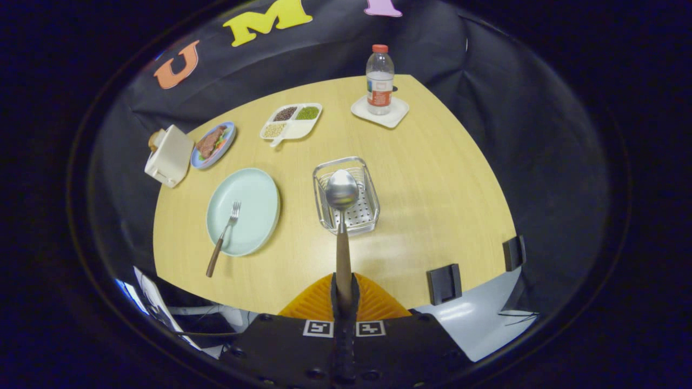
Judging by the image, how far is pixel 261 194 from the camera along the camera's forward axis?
0.327 m

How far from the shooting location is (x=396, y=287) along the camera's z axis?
0.753 feet

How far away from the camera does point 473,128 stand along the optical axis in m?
0.669

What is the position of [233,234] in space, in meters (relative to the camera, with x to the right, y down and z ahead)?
(-0.247, 0.090, 0.296)

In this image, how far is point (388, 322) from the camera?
60 millimetres

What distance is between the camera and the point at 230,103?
554mm

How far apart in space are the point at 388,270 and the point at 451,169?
255mm

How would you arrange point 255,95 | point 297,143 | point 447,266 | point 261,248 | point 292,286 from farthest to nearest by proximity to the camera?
point 255,95 → point 297,143 → point 261,248 → point 292,286 → point 447,266

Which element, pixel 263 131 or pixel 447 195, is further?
pixel 263 131

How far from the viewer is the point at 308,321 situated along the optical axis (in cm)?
6.1

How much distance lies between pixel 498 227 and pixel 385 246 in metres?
0.234

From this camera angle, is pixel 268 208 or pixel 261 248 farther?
pixel 268 208

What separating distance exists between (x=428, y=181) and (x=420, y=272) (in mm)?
187

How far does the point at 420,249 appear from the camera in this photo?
9.90 inches

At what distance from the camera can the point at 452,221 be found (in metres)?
0.264

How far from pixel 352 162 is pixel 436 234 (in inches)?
8.74

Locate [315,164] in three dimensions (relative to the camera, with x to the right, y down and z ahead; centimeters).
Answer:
(-7.3, -7.9, 35.3)

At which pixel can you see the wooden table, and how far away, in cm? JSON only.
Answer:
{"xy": [432, 178], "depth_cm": 30.7}
